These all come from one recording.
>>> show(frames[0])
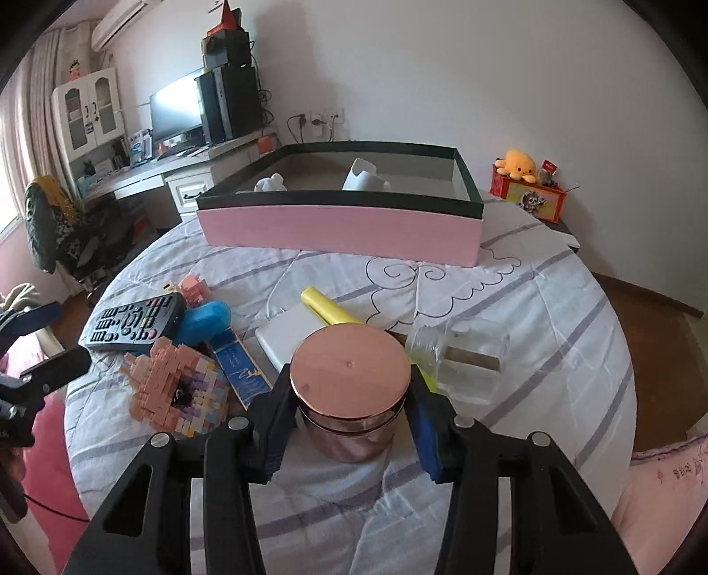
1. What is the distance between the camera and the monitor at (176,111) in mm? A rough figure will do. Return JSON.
{"estimate_mm": 1024}
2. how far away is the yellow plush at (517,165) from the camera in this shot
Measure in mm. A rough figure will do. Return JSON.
{"estimate_mm": 849}
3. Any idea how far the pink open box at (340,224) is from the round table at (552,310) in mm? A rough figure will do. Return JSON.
{"estimate_mm": 188}
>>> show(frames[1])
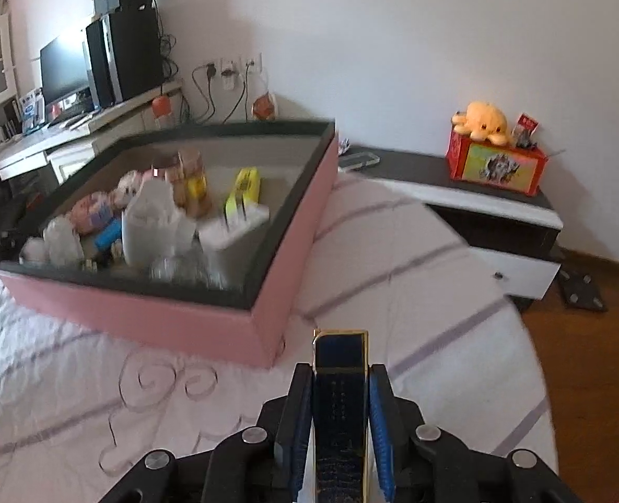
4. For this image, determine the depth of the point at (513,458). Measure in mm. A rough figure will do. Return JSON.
{"estimate_mm": 52}
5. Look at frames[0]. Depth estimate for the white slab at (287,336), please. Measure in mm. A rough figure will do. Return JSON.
{"estimate_mm": 150}
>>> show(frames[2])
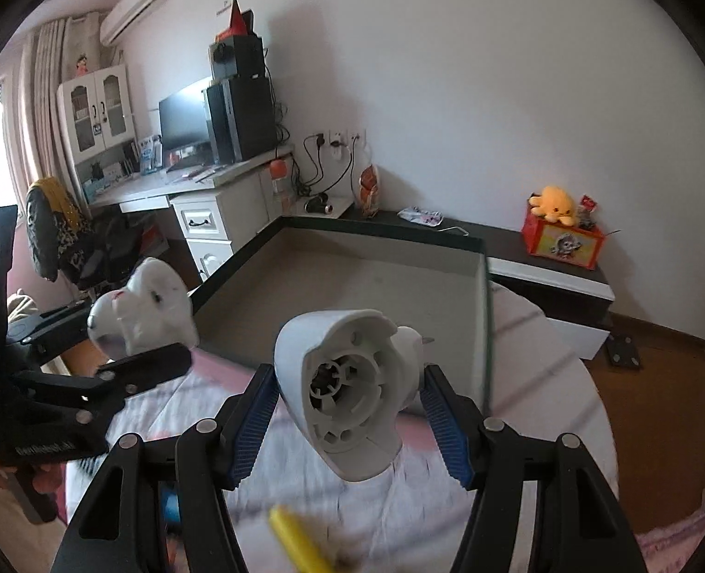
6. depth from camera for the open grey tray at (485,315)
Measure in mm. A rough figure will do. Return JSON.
{"estimate_mm": 232}
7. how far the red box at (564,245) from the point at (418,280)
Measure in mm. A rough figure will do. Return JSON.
{"estimate_mm": 908}
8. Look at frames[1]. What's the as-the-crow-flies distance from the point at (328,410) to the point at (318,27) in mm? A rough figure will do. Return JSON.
{"estimate_mm": 1208}
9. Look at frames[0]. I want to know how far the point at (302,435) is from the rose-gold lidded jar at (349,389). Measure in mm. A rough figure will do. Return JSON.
{"estimate_mm": 55}
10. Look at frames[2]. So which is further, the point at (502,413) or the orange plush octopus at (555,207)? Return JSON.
{"estimate": "orange plush octopus at (555,207)"}
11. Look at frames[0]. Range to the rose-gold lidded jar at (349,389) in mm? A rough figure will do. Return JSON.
{"estimate_mm": 91}
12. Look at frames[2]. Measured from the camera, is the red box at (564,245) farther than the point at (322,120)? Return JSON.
{"estimate": false}
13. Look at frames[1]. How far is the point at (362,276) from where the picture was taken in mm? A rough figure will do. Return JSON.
{"estimate_mm": 208}
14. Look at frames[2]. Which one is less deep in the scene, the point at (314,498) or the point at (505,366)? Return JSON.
{"estimate": "point at (314,498)"}
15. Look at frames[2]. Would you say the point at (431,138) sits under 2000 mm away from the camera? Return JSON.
{"estimate": true}
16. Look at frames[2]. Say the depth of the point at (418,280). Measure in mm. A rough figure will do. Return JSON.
{"estimate_mm": 340}
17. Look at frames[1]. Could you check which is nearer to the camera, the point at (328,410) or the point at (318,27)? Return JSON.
{"estimate": "point at (328,410)"}
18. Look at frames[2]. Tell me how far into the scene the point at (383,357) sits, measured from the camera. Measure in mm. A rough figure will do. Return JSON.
{"estimate_mm": 104}
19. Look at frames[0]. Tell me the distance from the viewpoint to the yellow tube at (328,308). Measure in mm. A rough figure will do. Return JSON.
{"estimate_mm": 163}
